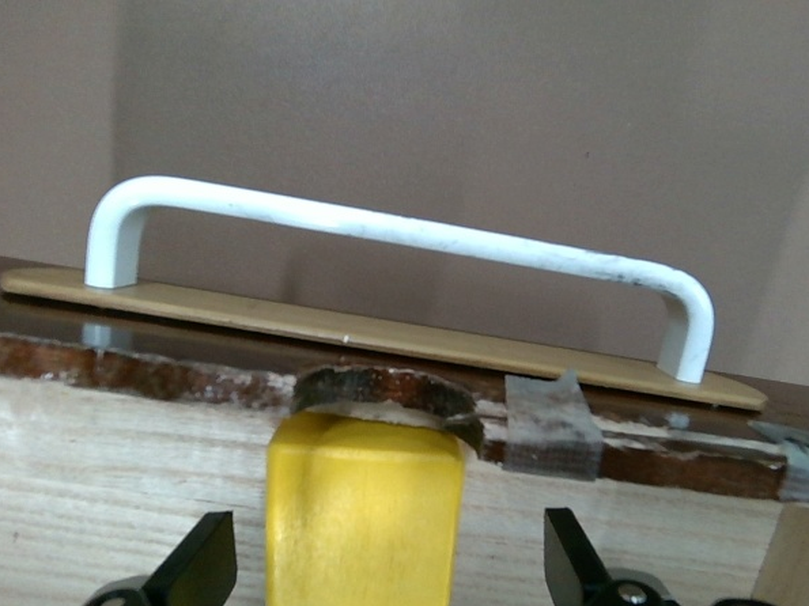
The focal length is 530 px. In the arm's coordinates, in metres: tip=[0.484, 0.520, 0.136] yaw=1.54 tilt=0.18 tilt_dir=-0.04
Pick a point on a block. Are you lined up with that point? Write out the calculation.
Block: at (362, 492)
Where the gripper would land: (390, 519)
Gap right in the image ≈ -0.004 m
Gap up in the image ≈ 0.030 m
Image right, in the arm's axes = (cos(yaw), sin(yaw)) = (cos(1.54), sin(1.54)) = (0.031, 1.000)
Image up, in the arm's axes = (-sin(yaw), cos(yaw)) = (-1.000, 0.031)
Move = gap right × image right + gap up × image up = -0.004 × (0.031, 1.000) + 0.030 × (-1.000, 0.031) = (-0.030, -0.003) m
Target = tip + move = (0.484, 0.520) + (-0.030, -0.003) = (0.454, 0.517) m
Distance to move = √((-0.030)² + (-0.003)²) = 0.030 m
Lined up (within 0.02 m)? 0.030 ≥ 0.02, so no
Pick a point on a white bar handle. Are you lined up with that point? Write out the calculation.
White bar handle: at (120, 211)
Where the gripper would land: (390, 519)
Gap right in the image ≈ -0.063 m
Gap up in the image ≈ 0.096 m
Image right, in the arm's axes = (cos(yaw), sin(yaw)) = (cos(1.54), sin(1.54)) = (0.031, 1.000)
Image up, in the arm's axes = (-sin(yaw), cos(yaw)) = (-1.000, 0.031)
Move = gap right × image right + gap up × image up = -0.063 × (0.031, 1.000) + 0.096 × (-1.000, 0.031) = (-0.098, -0.060) m
Target = tip + move = (0.484, 0.520) + (-0.098, -0.060) = (0.386, 0.460) m
Distance to move = √((-0.098)² + (-0.060)²) = 0.115 m
Lined up (within 0.02 m)? 0.115 ≥ 0.02, so no
